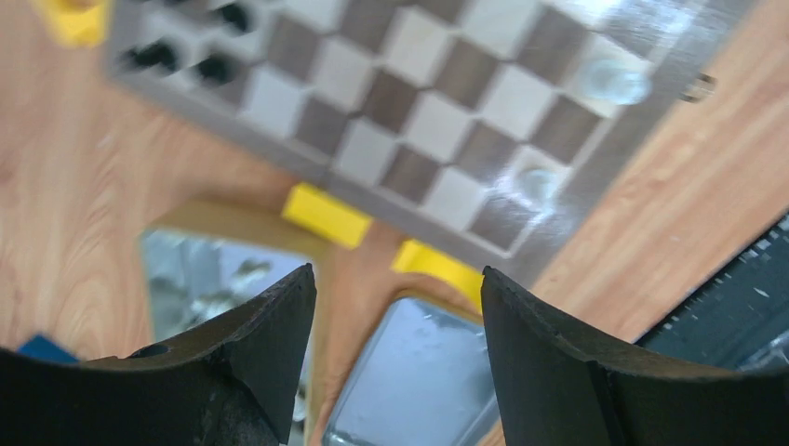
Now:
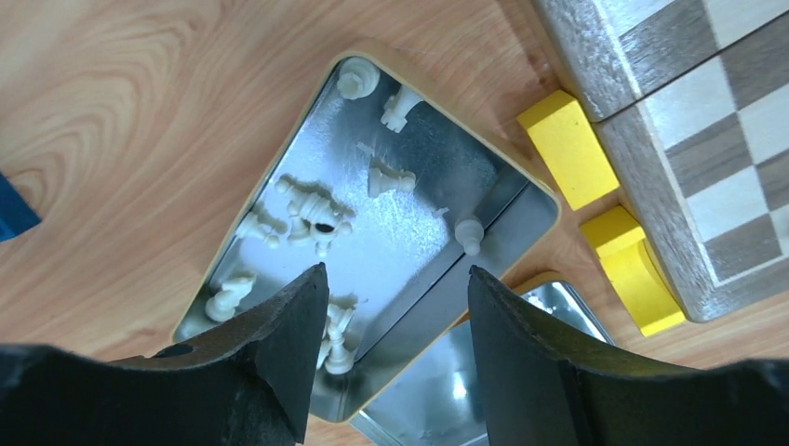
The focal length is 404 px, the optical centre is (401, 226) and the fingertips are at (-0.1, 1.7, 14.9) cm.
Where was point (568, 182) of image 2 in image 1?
[339, 230]
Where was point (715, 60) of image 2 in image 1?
[353, 121]
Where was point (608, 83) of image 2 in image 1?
[305, 166]
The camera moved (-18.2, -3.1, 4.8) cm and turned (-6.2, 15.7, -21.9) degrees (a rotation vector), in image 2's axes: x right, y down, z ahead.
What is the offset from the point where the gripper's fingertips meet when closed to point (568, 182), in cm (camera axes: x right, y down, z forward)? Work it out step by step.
Same point in image 1: (339, 230)
Lens distortion: small
Without the rotation = (339, 230) rotated by (6.2, -15.7, 21.9) degrees = (231, 137)
Disparity in x = 231 - 568 = -337 px
Pixels from centre = 231 - 401 = -170 px
Depth = (focal length * move right - pixels from centre * move ahead) / disparity = (404 * (-18.2) - (-170) * 4.8) / (-337) = (-7352.8 - (-816)) / (-337) = -6536.8 / (-337) = 19.4 cm
Right of the camera = (x - centre x) * depth / focal length = (568 - 401) * 19.4 / 404 = 8.0 cm
Down from the camera = (y - centre y) * depth / focal length = (182 - 226) * 19.4 / 404 = -2.1 cm
Offset = (right, down, depth) - fingertips = (8.0, -2.1, 19.4) - (-0.1, 1.7, 14.9) = (8.1, -3.8, 4.5) cm
Would closing now pinch that exact spot? no
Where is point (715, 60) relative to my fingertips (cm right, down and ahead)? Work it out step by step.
Same point in image 1: (353, 121)
Lens distortion: small
Without the rotation = (353, 121) rotated by (6.2, -15.7, 21.9) degrees = (290, 32)
Disparity in x = 290 - 715 = -425 px
Pixels from centre = 290 - 401 = -111 px
Depth = (focal length * move right - pixels from centre * move ahead) / disparity = (404 * (-18.2) - (-111) * 4.8) / (-425) = (-7352.8 - (-532.8)) / (-425) = -6820 / (-425) = 16.0 cm
Right of the camera: about 12.6 cm
Down from the camera: about -6.7 cm
Offset = (right, down, depth) - fingertips = (12.6, -6.7, 16.0) - (-0.1, 1.7, 14.9) = (12.7, -8.4, 1.1) cm
Would closing now pinch that exact spot? no
